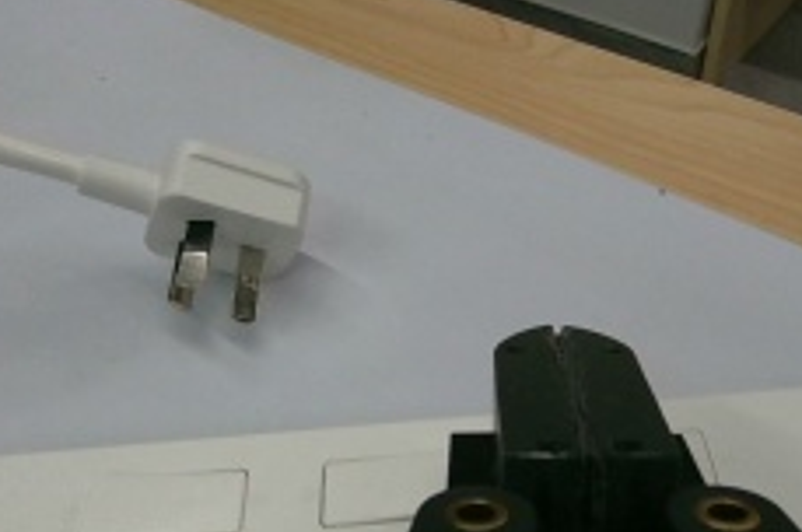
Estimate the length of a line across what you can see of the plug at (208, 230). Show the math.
Real size ≈ 3.4 cm
Opposite edges: (151, 213), (292, 255)
Size in the image = √((292 - 151)² + (255 - 213)²) = 147 px
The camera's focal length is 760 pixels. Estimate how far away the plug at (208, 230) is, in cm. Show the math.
Depth = focal length × real size / size in the image = 760 × 3.4 / 147 = 17.6 cm
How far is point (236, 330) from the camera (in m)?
0.20
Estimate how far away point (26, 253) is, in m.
0.23
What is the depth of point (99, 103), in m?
0.28
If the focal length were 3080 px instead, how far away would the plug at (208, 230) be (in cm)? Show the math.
Depth = focal length × real size / size in the image = 3080 × 3.4 / 147 = 71.2 cm
